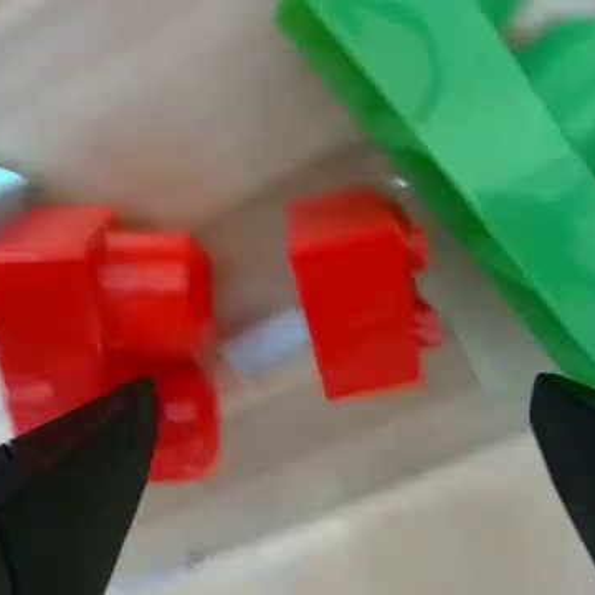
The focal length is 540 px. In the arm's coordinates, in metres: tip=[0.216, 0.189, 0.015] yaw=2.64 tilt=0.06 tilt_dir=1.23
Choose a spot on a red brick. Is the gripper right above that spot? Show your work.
Red brick: pixel (349, 296)
Where the gripper would land: (339, 334)
Gap right in the picture ≈ -0.001 m
Gap up in the picture ≈ 0.025 m
Picture right, in the arm's axes = (cos(yaw), sin(yaw)) = (cos(2.64), sin(2.64)) = (-0.877, 0.481)
Picture up, in the arm's axes = (-sin(yaw), cos(yaw)) = (-0.481, -0.877)
Move = gap right × picture right + gap up × picture up = -0.001 × (-0.877, 0.481) + 0.025 × (-0.481, -0.877) = (-0.011, -0.022) m
New position = tip + move = (0.216, 0.189) + (-0.011, -0.022) = (0.205, 0.167) m
Distance to move = √((-0.011)² + (-0.022)²) = 0.025 m
Lined up (within 0.02 m)? 0.025 ≥ 0.02, so no
